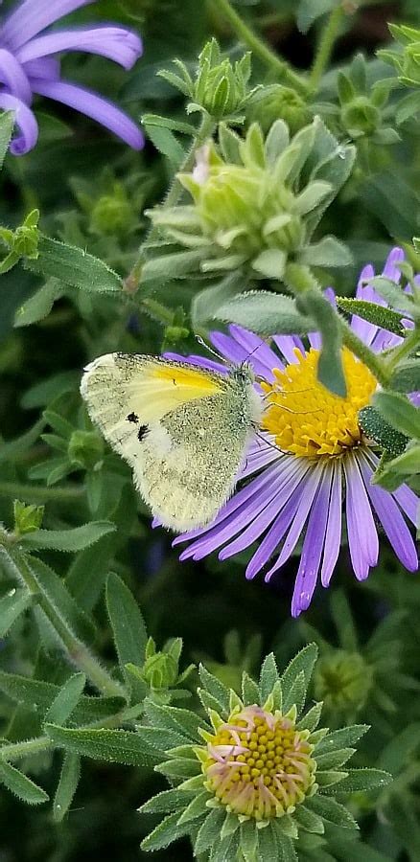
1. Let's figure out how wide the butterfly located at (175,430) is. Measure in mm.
Something like 15 millimeters.
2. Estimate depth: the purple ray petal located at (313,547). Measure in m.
0.140 meters or so.
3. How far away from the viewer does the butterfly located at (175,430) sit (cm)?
I'd say 14.4 centimeters.
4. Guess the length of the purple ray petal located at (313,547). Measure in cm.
Maybe 1.2 centimeters.
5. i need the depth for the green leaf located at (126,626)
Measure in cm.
Roughly 14.4 centimeters.
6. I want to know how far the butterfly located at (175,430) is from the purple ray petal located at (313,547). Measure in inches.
They're about 0.6 inches apart.
